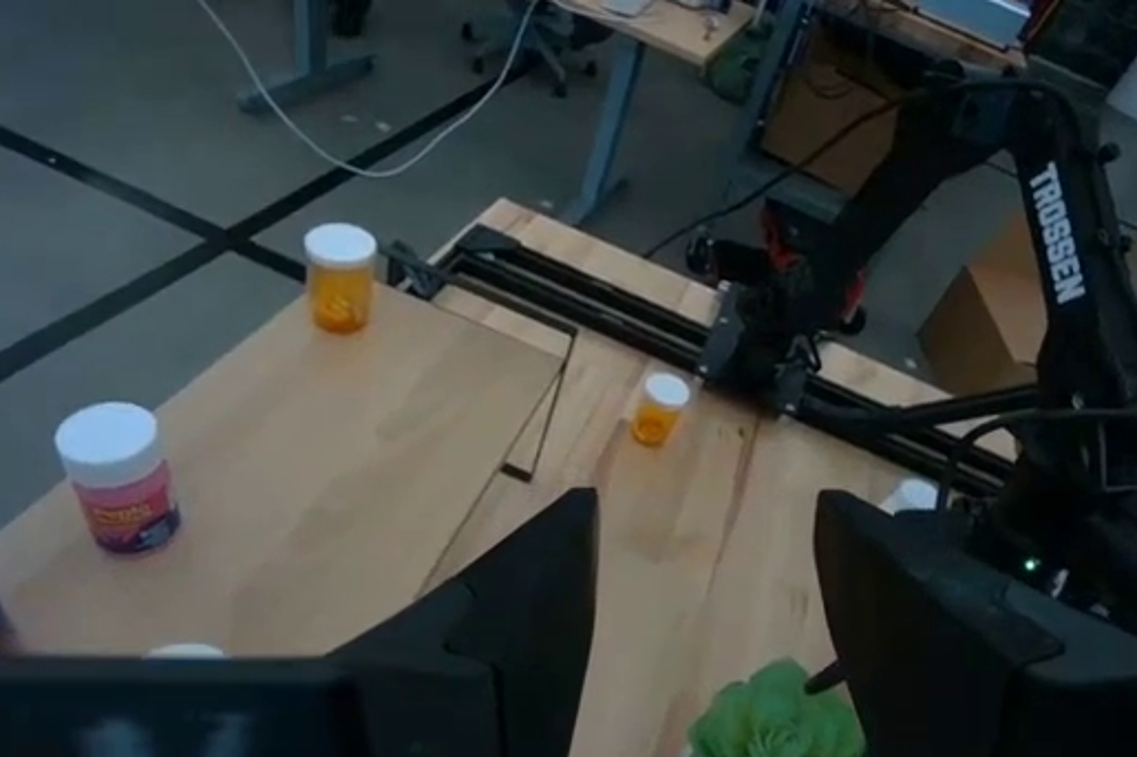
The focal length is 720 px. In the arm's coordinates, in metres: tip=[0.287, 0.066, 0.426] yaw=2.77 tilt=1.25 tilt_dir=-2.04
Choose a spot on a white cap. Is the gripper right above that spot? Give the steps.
White cap: at (104, 440)
Where the gripper would land: below the picture
Offset right in the picture: about -0.210 m
Offset up in the picture: about 0.163 m
Picture right, in the arm's axes = (cos(yaw), sin(yaw)) = (cos(2.77), sin(2.77)) = (-0.932, 0.363)
Picture up, in the arm's axes = (-sin(yaw), cos(yaw)) = (-0.363, -0.932)
Move = offset right * picture right + offset up * picture up = -0.210 * (-0.932, 0.363) + 0.163 * (-0.363, -0.932) = (0.137, -0.228) m
Target = tip + move = (0.287, 0.066) + (0.137, -0.228) = (0.424, -0.162) m
Distance to move = sqrt(0.137^2 + (-0.228)^2) = 0.266 m
Lined up (within 0.02 m)? 0.266 >= 0.02, so no
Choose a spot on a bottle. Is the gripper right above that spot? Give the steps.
Bottle: at (341, 243)
Where the gripper would land: below the picture
Offset right in the picture: about -0.174 m
Offset up in the picture: about 0.368 m
Picture right, in the arm's axes = (cos(yaw), sin(yaw)) = (cos(2.77), sin(2.77)) = (-0.932, 0.363)
Picture up, in the arm's axes = (-sin(yaw), cos(yaw)) = (-0.363, -0.932)
Move = offset right * picture right + offset up * picture up = -0.174 * (-0.932, 0.363) + 0.368 * (-0.363, -0.932) = (0.029, -0.406) m
Target = tip + move = (0.287, 0.066) + (0.029, -0.406) = (0.316, -0.340) m
Distance to move = sqrt(0.029^2 + (-0.406)^2) = 0.407 m
Lined up (within 0.02 m)? 0.407 >= 0.02, so no
